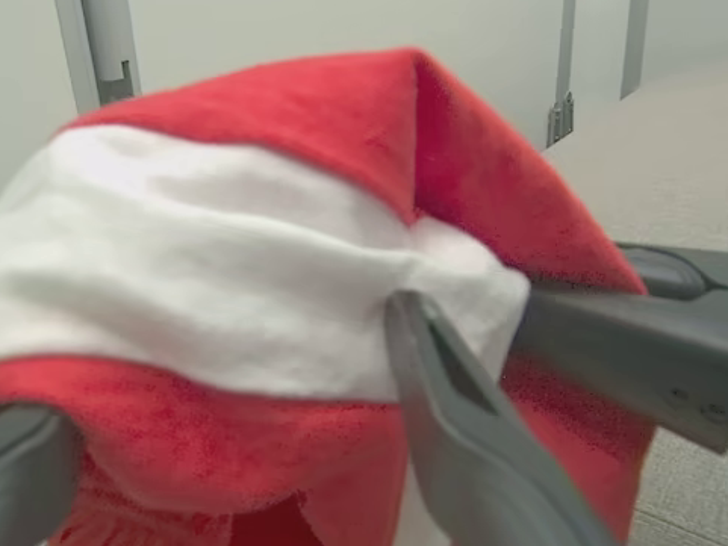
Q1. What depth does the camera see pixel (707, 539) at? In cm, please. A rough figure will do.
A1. 36 centimetres

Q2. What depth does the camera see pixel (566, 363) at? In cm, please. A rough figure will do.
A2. 15 centimetres

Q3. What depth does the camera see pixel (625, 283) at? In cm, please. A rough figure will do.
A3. 15 centimetres

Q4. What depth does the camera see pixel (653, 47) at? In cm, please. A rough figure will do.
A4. 140 centimetres

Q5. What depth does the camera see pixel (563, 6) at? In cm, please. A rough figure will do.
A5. 141 centimetres

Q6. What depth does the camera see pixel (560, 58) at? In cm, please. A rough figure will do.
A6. 145 centimetres

